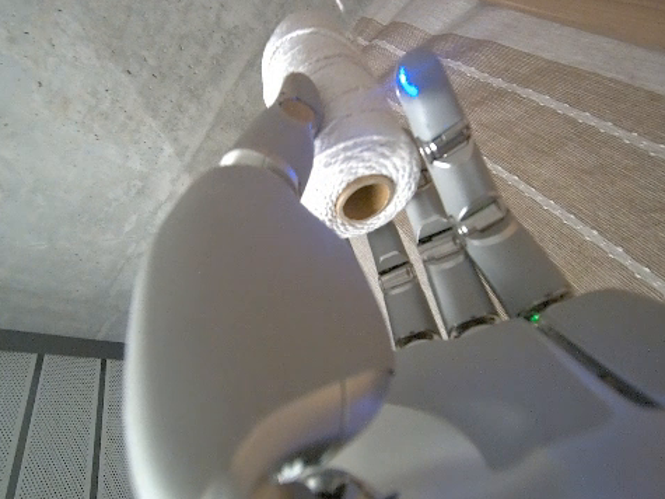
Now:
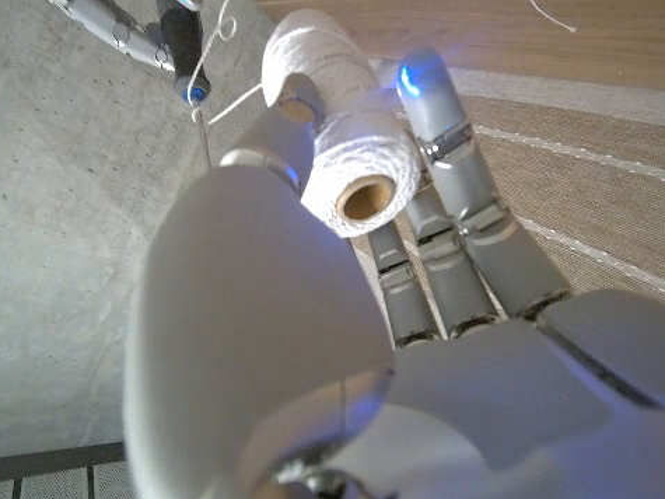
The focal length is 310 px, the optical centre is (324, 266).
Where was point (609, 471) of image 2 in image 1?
moved
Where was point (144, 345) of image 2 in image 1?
on the gripper
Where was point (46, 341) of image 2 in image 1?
[73, 239]
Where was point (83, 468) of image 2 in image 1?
[98, 359]
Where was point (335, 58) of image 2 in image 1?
moved
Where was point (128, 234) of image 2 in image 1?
[160, 150]
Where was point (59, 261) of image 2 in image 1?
[90, 163]
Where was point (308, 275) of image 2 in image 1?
moved
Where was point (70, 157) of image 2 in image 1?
[109, 53]
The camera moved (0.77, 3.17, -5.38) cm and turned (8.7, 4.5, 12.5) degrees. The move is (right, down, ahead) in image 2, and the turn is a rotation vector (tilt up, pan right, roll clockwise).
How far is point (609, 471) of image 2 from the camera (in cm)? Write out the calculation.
Match in image 1: it moved, so can't triangulate
Estimated depth ≈ 4.8 cm
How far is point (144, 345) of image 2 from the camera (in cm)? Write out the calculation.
Match in image 1: it moves with the camera, so can't triangulate
Estimated depth ≈ 4.6 cm
